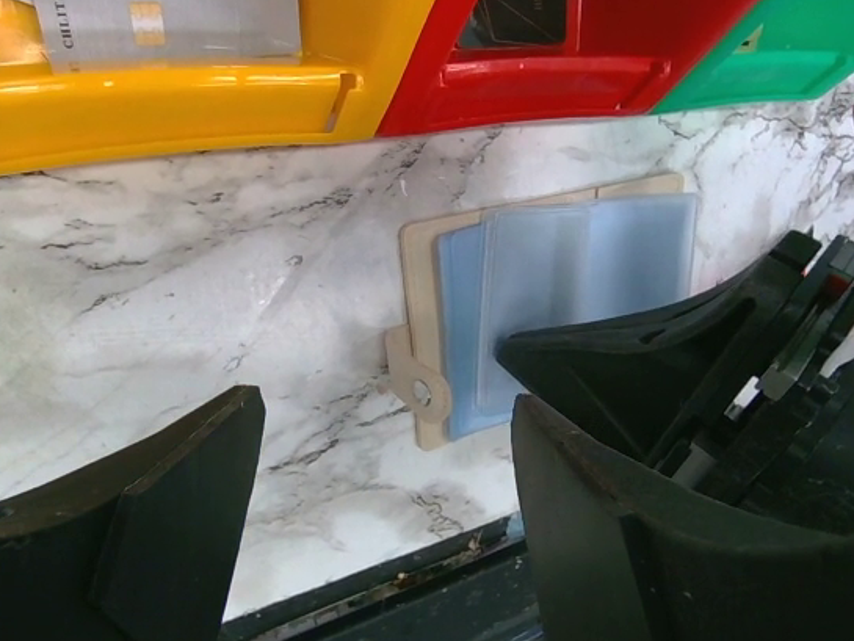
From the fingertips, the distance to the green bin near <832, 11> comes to 0.288 metres.
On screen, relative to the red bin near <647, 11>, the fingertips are lower.
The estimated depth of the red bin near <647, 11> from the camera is 0.222 metres.
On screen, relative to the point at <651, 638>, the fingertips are higher.
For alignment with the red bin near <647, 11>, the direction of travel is right.
